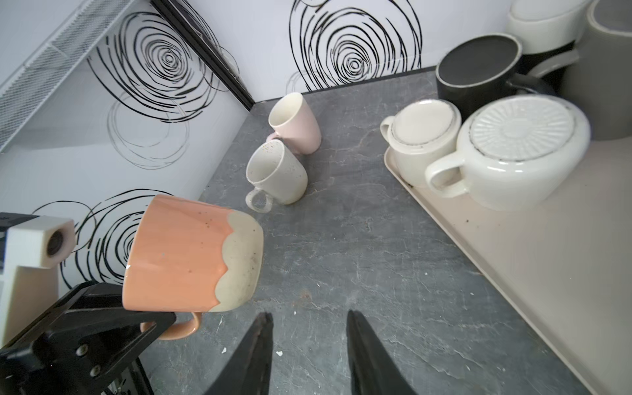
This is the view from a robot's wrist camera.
What's the camera depth reading for the spot at pixel <353, 259>? I need it in millimeters. Roughly is fine. 327mm.
how far the orange mug near <191, 260> from the tabletop near <341, 239>
I need it in millimeters. Roughly is fine. 235mm.
Is it the case that the tray near <513, 260> lies farther from the camera than the tabletop near <341, 239>? No.
